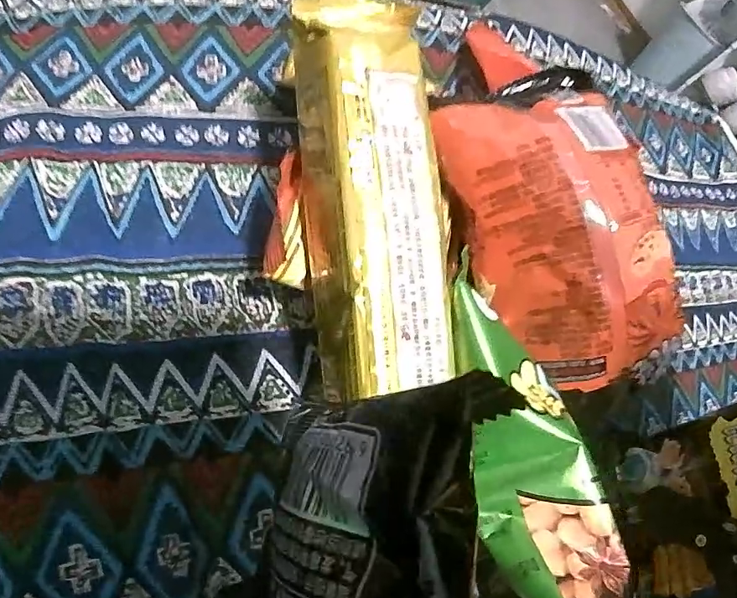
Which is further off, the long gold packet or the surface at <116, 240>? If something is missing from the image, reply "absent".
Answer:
surface at <116, 240>
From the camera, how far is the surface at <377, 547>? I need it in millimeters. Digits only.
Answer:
68
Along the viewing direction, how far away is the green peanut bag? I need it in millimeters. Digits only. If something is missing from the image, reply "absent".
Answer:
142
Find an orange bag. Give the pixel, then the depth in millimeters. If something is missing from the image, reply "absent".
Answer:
<559, 224>, 178mm
